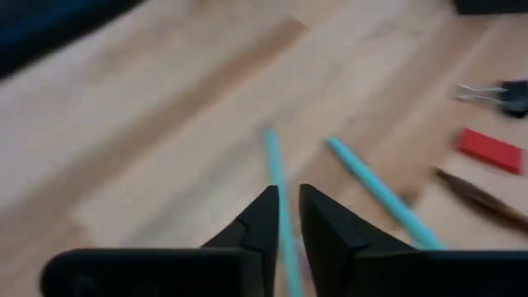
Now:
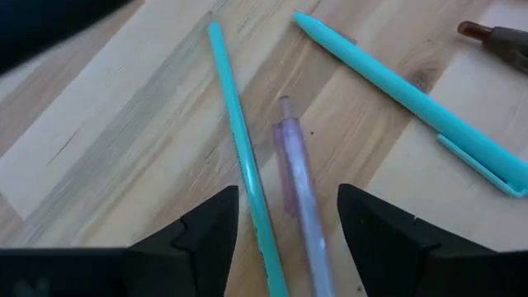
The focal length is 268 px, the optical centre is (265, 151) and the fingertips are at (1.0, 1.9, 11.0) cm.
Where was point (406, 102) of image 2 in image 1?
[393, 210]
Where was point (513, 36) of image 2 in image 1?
[466, 185]
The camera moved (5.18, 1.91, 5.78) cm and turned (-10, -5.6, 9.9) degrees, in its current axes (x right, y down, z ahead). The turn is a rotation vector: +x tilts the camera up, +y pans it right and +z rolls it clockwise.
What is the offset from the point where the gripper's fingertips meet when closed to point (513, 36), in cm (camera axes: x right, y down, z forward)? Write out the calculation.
Same point in image 1: (466, 185)
Lens distortion: small
With the camera's turn undone = (466, 185) rotated by (10, 5.6, -9.9) degrees = (510, 99)
Shift in y = 99 - 36 = 63 px
Pixels from centre = 99 - 151 = -52 px
Depth = (focal length * move down - pixels from centre * move ahead) / shift = (268 * 1.91 - (-52) * 5.78) / 63 = (511.88 - (-300.56)) / 63 = 812.44 / 63 = 12.9 cm
Right of the camera: about 12.1 cm
Down from the camera: about -5.6 cm
Offset = (right, down, depth) - fingertips = (12.1, -5.6, 12.9) - (1.0, 1.9, 11.0) = (11.1, -7.5, 1.9) cm
Would the fingertips close on that exact spot? no
